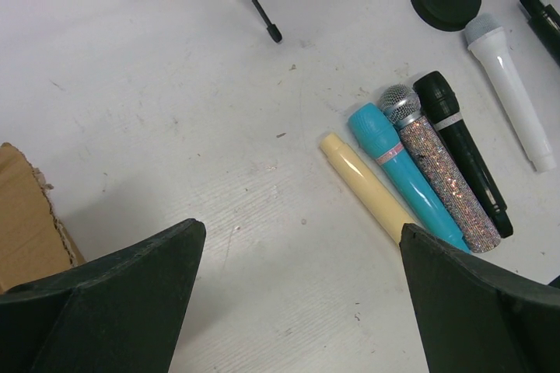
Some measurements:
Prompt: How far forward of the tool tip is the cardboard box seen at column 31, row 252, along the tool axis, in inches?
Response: Approximately 0.8 in

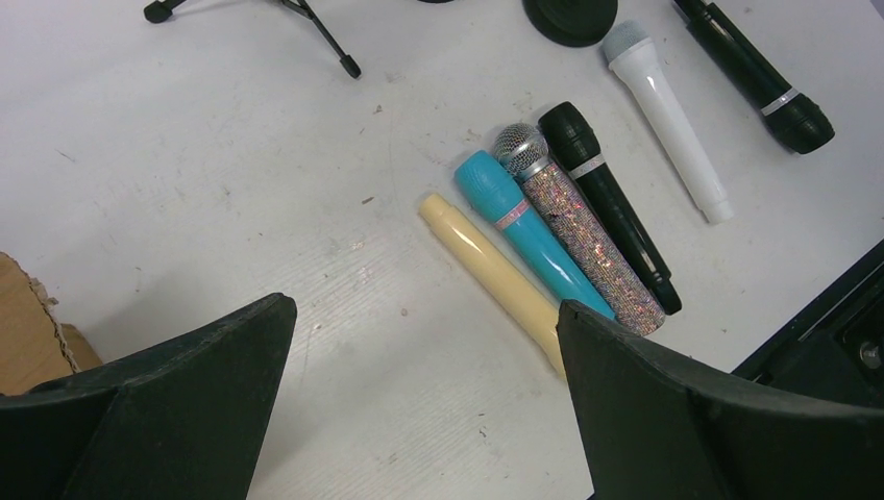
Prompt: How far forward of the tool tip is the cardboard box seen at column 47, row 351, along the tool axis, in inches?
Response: Approximately 0.7 in

